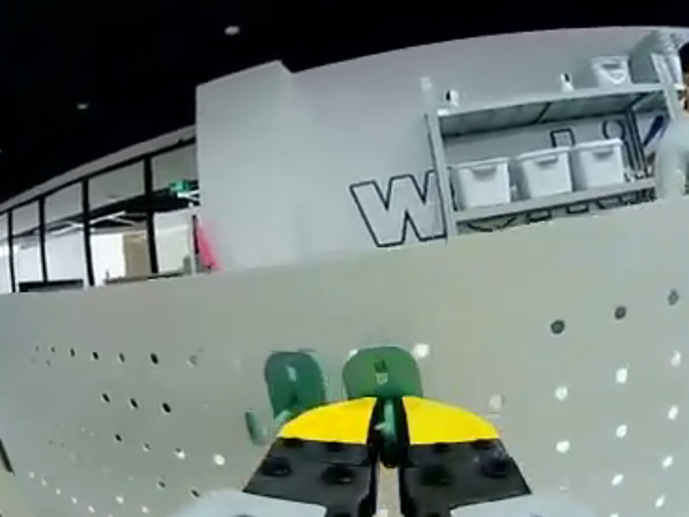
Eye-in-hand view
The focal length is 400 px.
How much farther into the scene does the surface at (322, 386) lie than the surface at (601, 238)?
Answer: 3.0 cm.
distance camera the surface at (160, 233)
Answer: 369.2 cm.
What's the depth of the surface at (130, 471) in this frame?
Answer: 19.1 cm.
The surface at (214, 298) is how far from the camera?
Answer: 16.5 cm.
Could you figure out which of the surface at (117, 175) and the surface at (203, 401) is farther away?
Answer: The surface at (117, 175).
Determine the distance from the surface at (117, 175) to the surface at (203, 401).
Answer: 453.9 cm.
